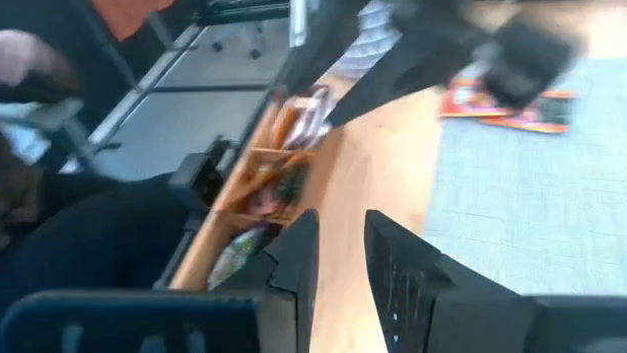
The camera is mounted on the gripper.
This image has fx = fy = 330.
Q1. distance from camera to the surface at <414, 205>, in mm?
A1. 305 mm

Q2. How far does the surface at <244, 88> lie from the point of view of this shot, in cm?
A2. 211.2 cm

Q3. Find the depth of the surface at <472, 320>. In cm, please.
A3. 4.7 cm

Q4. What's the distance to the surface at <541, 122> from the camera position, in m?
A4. 0.332 m

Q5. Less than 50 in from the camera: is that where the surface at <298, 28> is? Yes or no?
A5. Yes

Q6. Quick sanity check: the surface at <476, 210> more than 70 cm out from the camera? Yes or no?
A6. No

